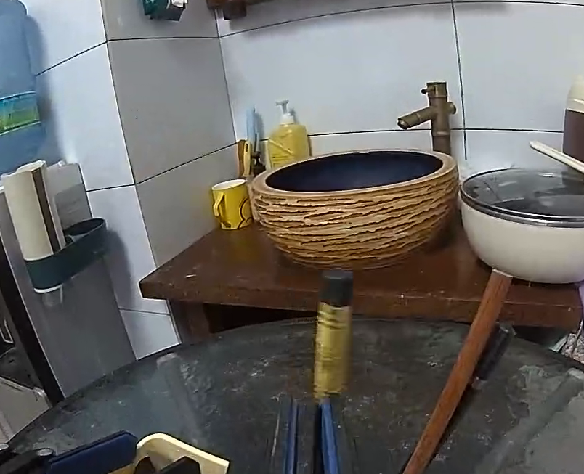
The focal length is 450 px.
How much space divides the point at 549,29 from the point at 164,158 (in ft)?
2.94

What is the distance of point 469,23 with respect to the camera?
2.826 feet

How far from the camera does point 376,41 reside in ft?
3.16

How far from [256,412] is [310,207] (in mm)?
339

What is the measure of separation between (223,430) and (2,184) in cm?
60.9

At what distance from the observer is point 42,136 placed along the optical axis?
866 millimetres

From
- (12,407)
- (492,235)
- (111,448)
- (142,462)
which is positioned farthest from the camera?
(12,407)

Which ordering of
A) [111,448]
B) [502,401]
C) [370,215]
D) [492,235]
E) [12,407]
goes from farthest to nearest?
[12,407], [370,215], [492,235], [502,401], [111,448]

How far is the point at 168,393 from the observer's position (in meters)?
0.51

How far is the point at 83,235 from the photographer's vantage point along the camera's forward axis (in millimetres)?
816

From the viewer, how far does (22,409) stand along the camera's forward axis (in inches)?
35.17

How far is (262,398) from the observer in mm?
475

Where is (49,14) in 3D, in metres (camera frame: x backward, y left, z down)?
(-0.789, 0.527, -0.505)

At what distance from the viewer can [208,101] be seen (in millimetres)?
1074

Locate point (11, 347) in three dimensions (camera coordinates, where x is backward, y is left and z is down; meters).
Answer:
(-0.910, 0.689, 0.247)

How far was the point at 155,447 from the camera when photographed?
8.51 inches

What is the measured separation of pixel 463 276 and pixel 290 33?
0.73m

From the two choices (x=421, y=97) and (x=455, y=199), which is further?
(x=421, y=97)

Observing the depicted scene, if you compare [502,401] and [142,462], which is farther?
[502,401]

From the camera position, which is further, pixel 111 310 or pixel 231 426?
pixel 111 310

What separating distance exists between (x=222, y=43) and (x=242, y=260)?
0.62m

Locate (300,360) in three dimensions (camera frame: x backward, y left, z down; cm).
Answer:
(-53.5, -1.0, 15.1)

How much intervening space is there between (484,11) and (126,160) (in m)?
0.83
